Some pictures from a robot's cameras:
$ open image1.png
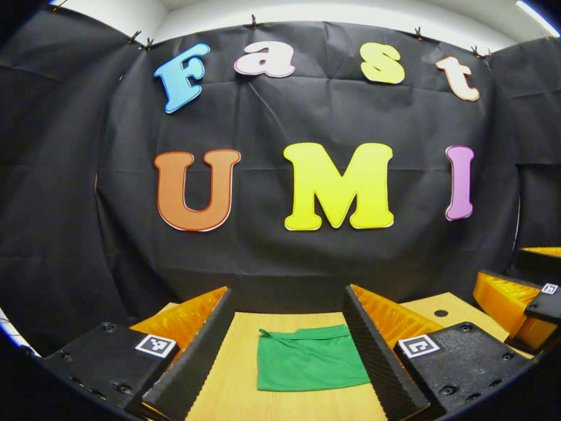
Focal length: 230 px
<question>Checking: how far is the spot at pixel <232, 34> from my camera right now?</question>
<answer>It's roughly 60.1 centimetres from the lens.</answer>
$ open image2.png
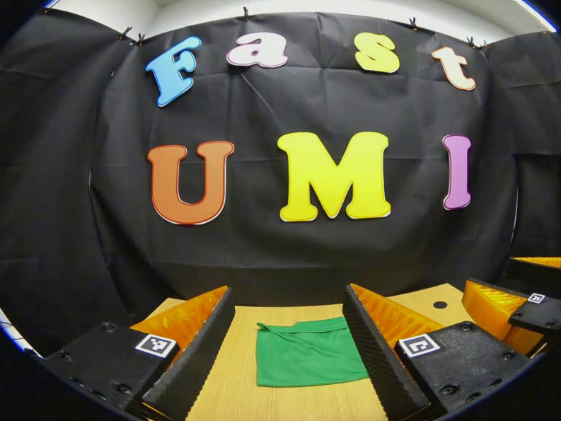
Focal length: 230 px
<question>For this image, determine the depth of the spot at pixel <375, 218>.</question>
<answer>Close to 61.9 centimetres.</answer>
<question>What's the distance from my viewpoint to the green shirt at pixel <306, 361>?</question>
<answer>Approximately 40.7 centimetres.</answer>
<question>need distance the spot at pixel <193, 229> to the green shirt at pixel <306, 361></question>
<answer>I'd say 51.1 centimetres.</answer>
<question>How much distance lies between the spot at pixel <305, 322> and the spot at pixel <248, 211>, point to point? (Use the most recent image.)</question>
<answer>Straight line: 40.0 centimetres.</answer>
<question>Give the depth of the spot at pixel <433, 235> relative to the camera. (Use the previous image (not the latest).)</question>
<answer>That's 59.1 centimetres.</answer>
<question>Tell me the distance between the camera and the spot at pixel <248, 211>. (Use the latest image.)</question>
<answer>Depth: 62.8 centimetres.</answer>
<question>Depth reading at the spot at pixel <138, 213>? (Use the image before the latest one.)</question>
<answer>It's roughly 64.0 centimetres from the lens.</answer>
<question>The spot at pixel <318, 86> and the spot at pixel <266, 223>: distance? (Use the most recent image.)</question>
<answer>I'd say 49.5 centimetres.</answer>
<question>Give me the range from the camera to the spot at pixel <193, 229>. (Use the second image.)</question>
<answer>Depth: 64.1 centimetres.</answer>
